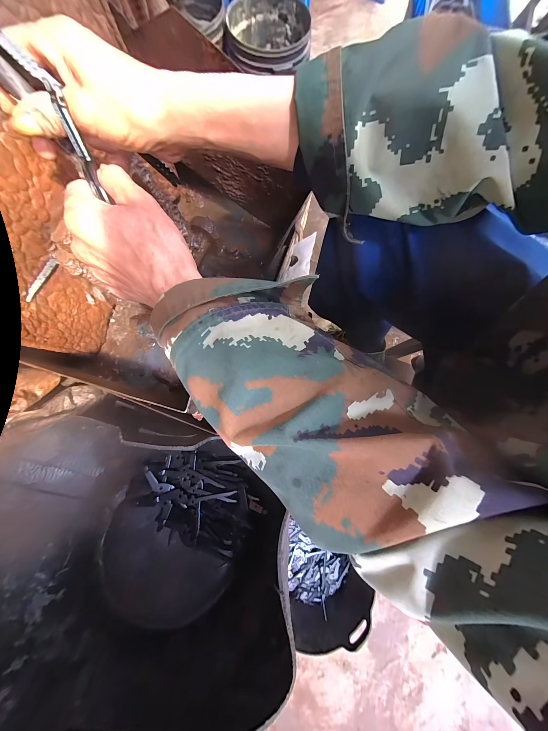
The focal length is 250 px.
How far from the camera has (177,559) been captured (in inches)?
17.40

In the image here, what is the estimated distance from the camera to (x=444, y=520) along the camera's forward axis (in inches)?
4.68

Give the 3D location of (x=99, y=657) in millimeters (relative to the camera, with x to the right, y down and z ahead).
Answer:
(-235, 392, 332)

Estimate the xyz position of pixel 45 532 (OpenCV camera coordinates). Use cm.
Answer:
(-35.2, 25.7, 38.0)

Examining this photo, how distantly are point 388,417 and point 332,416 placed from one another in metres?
0.05

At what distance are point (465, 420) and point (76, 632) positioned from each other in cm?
56.7

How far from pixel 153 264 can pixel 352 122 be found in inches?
6.92

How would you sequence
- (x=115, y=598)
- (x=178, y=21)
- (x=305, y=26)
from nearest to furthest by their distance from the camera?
1. (x=178, y=21)
2. (x=115, y=598)
3. (x=305, y=26)

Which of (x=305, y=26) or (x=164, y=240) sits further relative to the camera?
(x=305, y=26)

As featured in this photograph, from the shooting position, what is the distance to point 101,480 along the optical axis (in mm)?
453

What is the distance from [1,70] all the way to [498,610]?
436 mm

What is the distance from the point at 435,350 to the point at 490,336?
0.05m

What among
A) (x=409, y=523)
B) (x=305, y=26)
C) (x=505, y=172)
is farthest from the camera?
(x=305, y=26)

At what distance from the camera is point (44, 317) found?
0.34m

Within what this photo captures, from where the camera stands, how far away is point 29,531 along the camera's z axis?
36.3 centimetres

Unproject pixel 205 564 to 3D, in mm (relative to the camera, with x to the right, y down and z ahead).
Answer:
(-125, 360, 446)

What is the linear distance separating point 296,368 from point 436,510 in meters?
0.11

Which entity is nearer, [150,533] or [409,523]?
[409,523]

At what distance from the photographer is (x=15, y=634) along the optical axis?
297mm

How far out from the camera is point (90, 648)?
0.34m

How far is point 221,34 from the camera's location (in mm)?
1054

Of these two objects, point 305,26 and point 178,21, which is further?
point 305,26

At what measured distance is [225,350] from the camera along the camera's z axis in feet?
0.54
